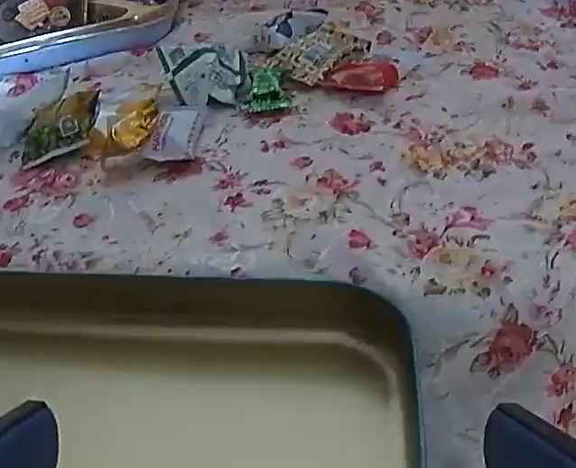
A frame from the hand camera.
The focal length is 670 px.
What's the distance from my viewpoint to the point at 489,43? Report lengths in m. A rough figure will do.
Answer:
0.50
Estimate the distance from the camera to the point at 343,443. Report lengths in m. A rough figure will do.
Answer:
0.26
The point at 464,224 is how far from the camera? Report lengths in m. A rough figure will do.
Answer:
0.33
Which one is deeper in the image, the point at 328,383 or the point at 136,4?
Answer:
point at 136,4
